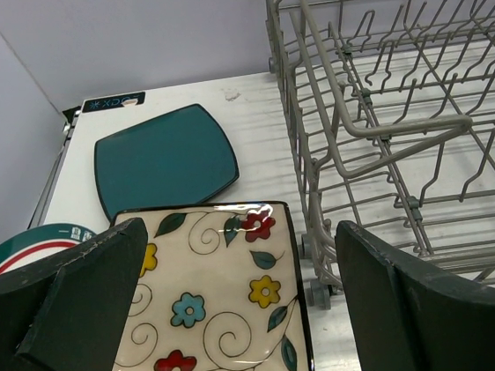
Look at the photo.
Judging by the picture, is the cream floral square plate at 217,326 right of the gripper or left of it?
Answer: left
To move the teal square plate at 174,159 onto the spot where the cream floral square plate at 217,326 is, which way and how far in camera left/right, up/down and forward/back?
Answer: 0.07 m right, 0.18 m down, 0.14 m back
